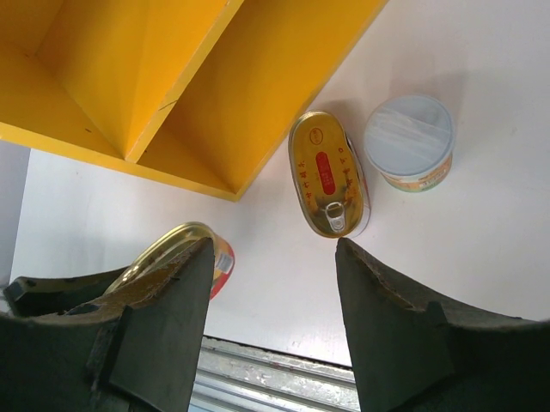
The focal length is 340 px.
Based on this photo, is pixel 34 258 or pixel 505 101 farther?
pixel 34 258

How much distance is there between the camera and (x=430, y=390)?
0.07 metres

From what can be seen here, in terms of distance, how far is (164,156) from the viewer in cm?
38.1

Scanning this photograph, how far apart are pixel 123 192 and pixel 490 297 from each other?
540mm

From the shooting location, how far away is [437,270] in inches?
13.37

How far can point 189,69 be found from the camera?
0.907 ft

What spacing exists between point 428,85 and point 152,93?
0.29 m

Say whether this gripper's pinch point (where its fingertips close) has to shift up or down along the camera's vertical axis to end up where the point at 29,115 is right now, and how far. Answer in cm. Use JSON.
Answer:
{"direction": "up", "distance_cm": 8.4}

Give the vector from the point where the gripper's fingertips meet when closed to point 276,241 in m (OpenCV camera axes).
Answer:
(0.000, 0.028, 0.277)

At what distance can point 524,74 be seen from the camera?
1.080 feet

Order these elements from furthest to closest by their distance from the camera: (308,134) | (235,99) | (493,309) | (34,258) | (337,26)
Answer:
(34,258) → (235,99) → (337,26) → (308,134) → (493,309)

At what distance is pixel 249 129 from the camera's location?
45.7 cm

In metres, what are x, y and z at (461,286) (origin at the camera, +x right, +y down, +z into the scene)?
(0.181, 0.079, 0.328)

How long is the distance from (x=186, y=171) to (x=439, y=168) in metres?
0.27

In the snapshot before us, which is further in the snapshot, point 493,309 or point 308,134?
point 308,134

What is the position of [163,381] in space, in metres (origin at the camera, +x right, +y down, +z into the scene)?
(-0.029, 0.044, 0.083)

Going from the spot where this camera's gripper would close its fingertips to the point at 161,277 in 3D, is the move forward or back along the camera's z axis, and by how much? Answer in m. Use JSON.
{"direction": "back", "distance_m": 0.052}

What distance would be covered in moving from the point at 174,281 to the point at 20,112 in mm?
231

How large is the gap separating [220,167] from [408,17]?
0.975ft

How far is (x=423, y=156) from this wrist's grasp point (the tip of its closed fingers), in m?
0.19

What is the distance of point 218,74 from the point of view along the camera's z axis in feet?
1.63

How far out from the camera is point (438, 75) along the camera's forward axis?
14.38 inches

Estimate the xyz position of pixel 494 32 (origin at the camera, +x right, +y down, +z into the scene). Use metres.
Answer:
(0.226, -0.182, 0.347)

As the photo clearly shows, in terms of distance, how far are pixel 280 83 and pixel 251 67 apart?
0.06m

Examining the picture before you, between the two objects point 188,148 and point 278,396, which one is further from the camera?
point 188,148

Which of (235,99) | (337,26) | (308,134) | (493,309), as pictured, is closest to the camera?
(493,309)

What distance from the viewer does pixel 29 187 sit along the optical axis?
703 mm
